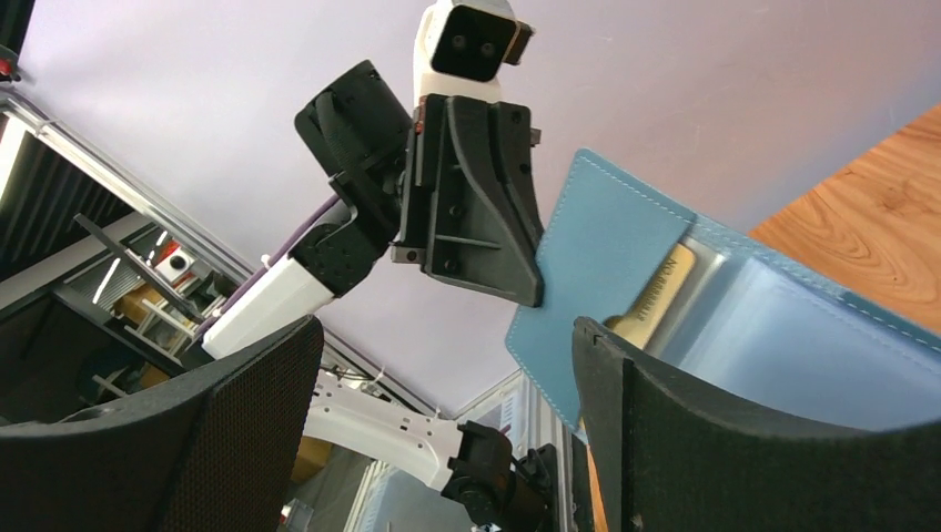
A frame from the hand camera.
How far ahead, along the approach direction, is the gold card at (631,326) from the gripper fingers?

Approximately 1.2 centimetres.

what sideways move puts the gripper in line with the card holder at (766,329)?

About 9.3 centimetres right.

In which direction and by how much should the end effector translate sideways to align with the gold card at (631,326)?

About 6.5 centimetres right.

